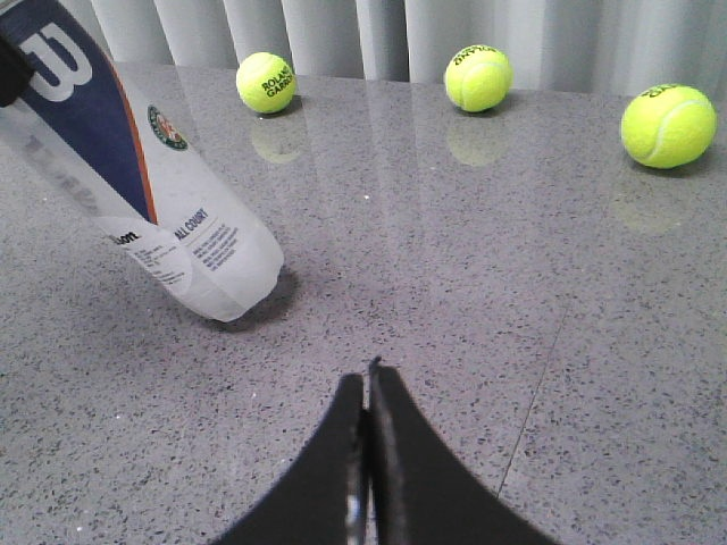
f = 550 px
Give me the depth of point 125,324. Roughly is fine. ~15 inches.
Can you tell me which is farther away, point 491,298 or point 42,36? Point 491,298.
I want to know how far point 679,223 is from the camera. Roughly is fine. ~15 inches.
